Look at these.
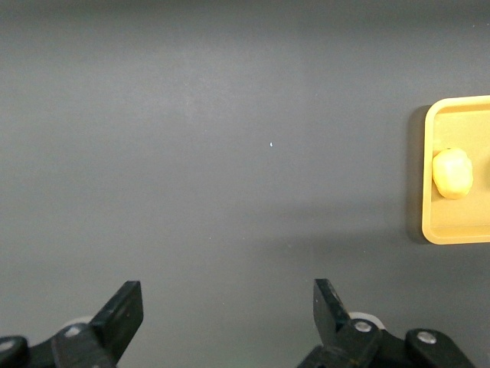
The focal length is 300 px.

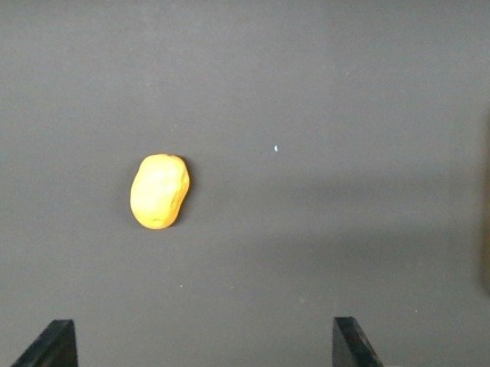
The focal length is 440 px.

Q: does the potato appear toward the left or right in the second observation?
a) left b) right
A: a)
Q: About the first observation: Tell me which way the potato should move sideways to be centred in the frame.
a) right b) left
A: b)
